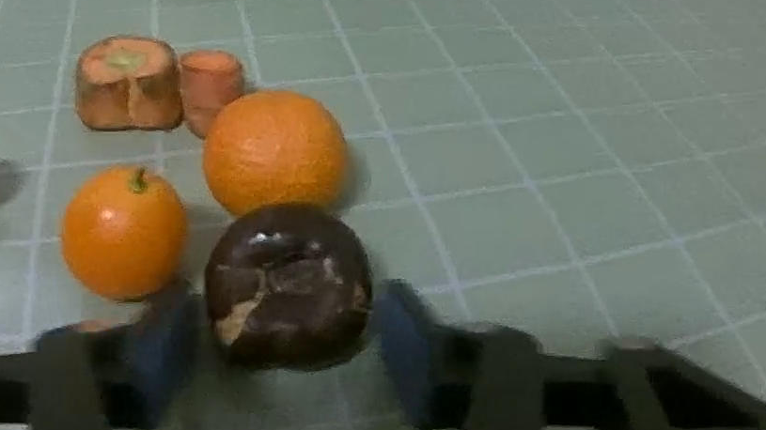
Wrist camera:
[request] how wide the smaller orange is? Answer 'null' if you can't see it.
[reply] I'd say 3.1 cm.
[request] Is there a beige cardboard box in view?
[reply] No
